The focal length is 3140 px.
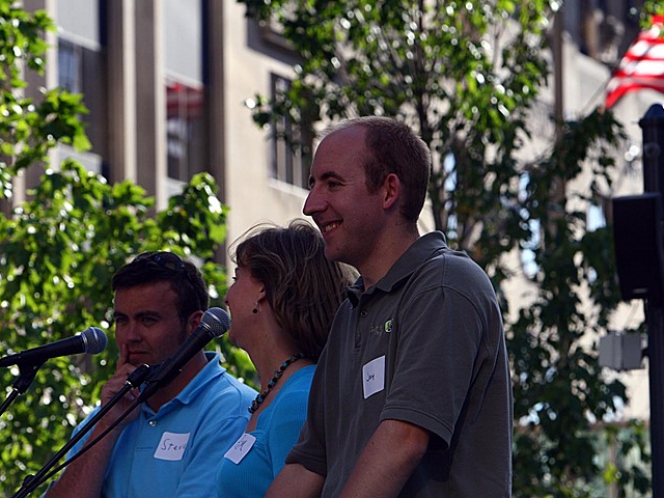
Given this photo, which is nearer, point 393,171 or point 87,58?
point 393,171

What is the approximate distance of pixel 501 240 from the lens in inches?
954

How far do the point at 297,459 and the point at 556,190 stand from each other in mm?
18110

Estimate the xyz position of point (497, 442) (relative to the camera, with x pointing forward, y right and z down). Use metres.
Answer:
(7.53, 0.40, 0.46)

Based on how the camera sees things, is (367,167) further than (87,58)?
No

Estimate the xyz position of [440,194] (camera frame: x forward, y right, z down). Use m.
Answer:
(24.74, 0.85, -0.43)

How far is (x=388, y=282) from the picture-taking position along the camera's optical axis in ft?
26.0

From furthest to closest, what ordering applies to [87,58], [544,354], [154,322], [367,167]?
1. [87,58]
2. [544,354]
3. [154,322]
4. [367,167]

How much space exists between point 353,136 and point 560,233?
1525 centimetres

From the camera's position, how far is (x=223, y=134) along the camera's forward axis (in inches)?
1650

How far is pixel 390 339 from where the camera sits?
772 centimetres

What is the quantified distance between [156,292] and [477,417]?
12.9 feet

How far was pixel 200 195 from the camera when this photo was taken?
19.1m

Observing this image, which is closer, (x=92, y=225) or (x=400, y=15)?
(x=92, y=225)

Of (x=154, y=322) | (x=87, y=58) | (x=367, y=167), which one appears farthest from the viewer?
(x=87, y=58)

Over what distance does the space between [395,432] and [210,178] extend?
12.0 m

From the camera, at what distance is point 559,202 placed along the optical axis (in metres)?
24.0

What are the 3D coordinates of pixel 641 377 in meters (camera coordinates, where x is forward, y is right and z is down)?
(58.23, 5.74, 2.37)

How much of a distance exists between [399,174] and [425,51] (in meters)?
16.5

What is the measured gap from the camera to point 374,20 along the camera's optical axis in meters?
24.3

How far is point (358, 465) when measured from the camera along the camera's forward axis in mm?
7367

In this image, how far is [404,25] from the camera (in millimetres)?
24001

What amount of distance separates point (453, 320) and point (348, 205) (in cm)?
65
